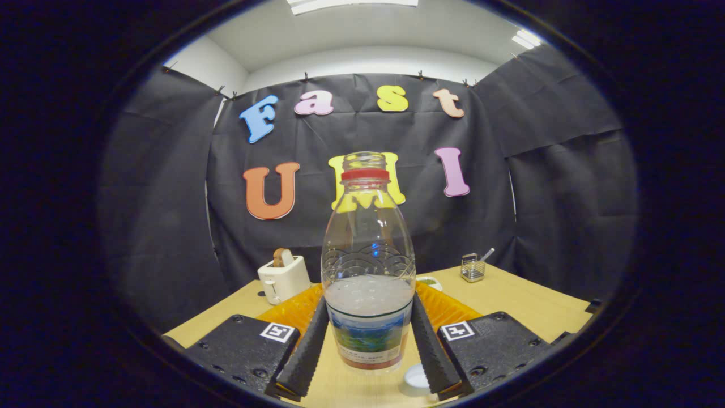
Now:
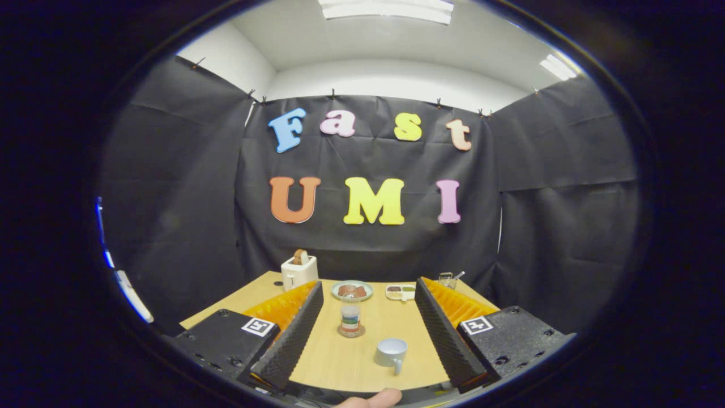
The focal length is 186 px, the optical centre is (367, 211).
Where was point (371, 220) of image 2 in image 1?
[365, 203]
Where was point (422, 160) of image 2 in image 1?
[414, 130]
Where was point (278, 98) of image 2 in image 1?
[249, 91]
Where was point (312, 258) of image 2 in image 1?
[298, 258]
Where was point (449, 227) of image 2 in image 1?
[458, 202]
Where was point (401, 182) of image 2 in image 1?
[394, 155]
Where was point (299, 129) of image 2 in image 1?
[271, 115]
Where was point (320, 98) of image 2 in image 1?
[292, 83]
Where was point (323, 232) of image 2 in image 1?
[309, 225]
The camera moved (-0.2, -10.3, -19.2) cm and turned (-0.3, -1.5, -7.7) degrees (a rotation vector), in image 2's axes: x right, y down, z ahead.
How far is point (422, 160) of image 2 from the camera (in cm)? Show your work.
Match in image 1: (414, 130)
Lens distortion: too large to triangulate
Estimated depth: about 107.7 cm
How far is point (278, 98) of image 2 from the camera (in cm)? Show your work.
Match in image 1: (249, 91)
Lens distortion: too large to triangulate
Estimated depth: about 105.4 cm
